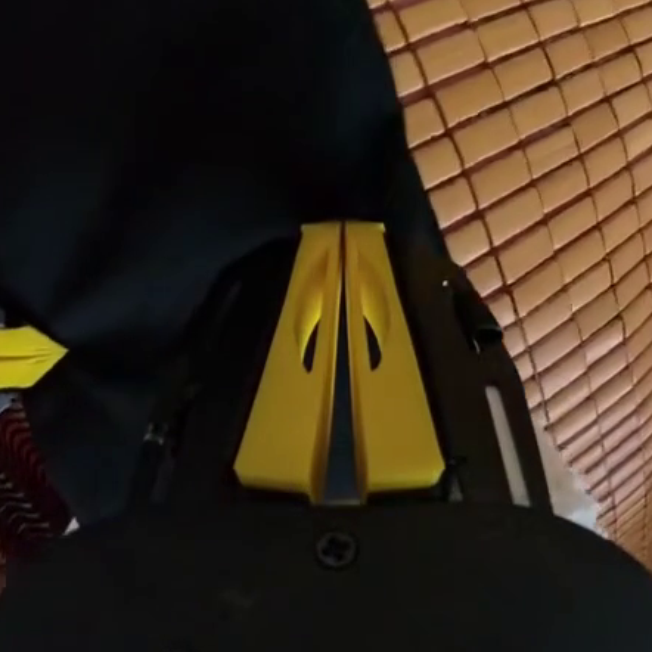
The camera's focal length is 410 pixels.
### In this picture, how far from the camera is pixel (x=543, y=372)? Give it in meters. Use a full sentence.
Along the camera's viewing axis, pixel (x=543, y=372) is 0.250 metres out.

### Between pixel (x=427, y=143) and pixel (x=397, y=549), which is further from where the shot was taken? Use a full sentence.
Of pixel (x=397, y=549) and pixel (x=427, y=143), the one sitting further away is pixel (x=427, y=143).

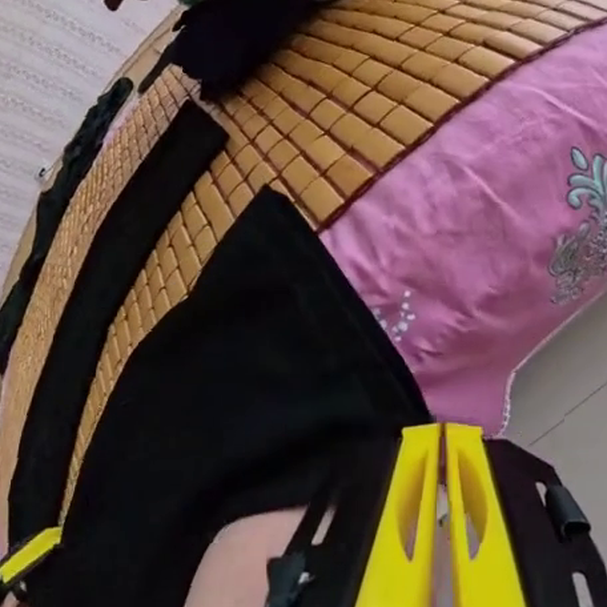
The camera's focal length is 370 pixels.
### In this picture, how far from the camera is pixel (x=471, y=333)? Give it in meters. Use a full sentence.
Along the camera's viewing axis, pixel (x=471, y=333) is 0.211 metres out.

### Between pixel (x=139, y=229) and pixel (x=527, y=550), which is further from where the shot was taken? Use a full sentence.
Of pixel (x=527, y=550) and pixel (x=139, y=229), the one sitting further away is pixel (x=139, y=229).

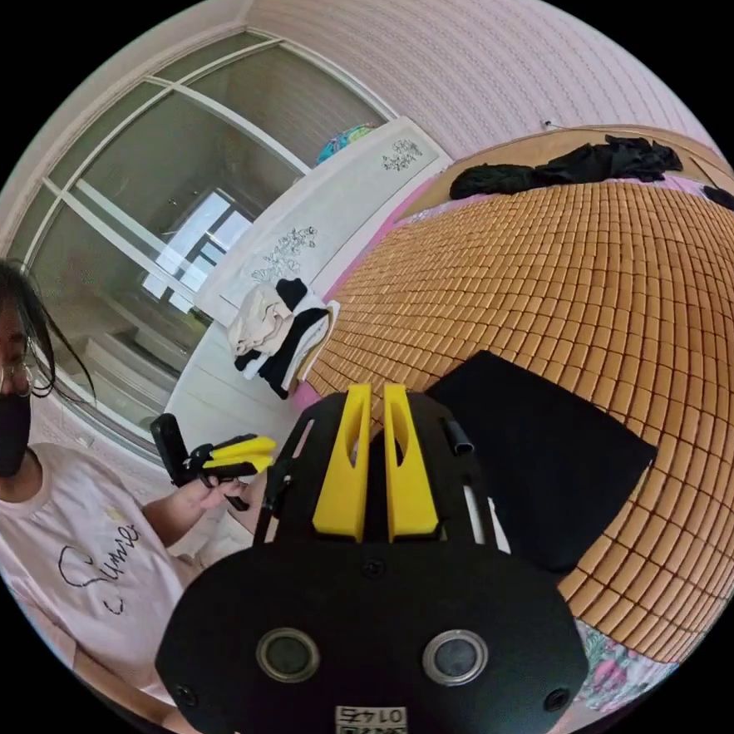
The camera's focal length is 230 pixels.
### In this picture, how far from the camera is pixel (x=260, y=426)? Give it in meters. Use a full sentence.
Along the camera's viewing axis, pixel (x=260, y=426) is 1.354 metres out.

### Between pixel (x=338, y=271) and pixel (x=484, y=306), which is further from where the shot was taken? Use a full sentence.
Of pixel (x=484, y=306) and pixel (x=338, y=271), the one sitting further away is pixel (x=338, y=271).

